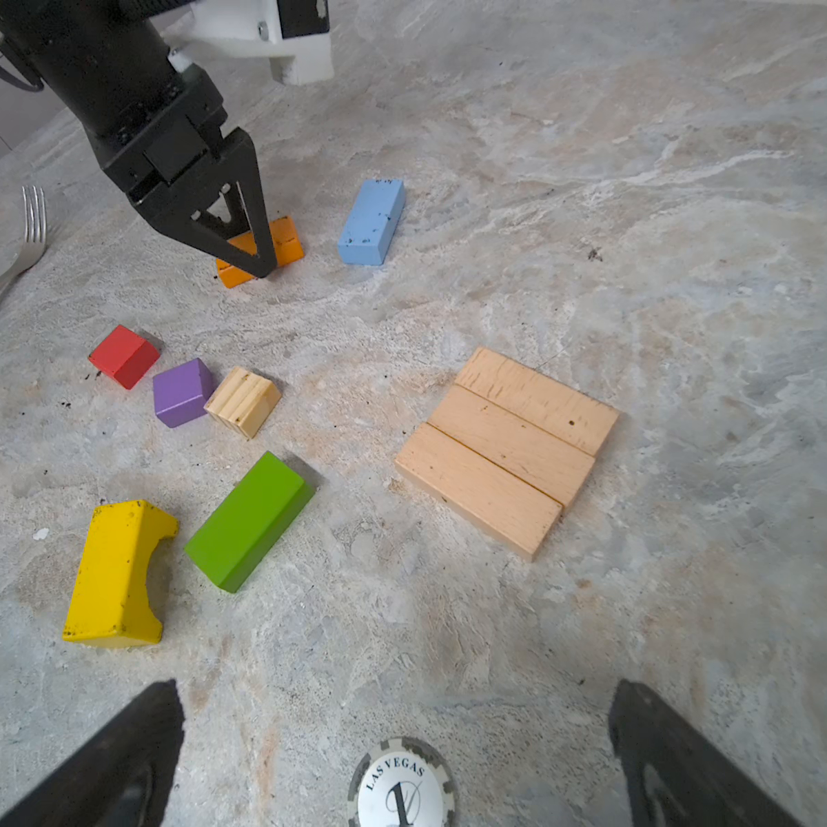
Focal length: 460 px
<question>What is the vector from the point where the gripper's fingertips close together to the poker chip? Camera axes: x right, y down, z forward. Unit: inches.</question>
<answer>[0.2, 2.7, 3.1]</answer>
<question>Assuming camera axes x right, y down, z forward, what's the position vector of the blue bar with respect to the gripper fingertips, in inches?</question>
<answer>[-0.5, -7.3, 8.1]</answer>
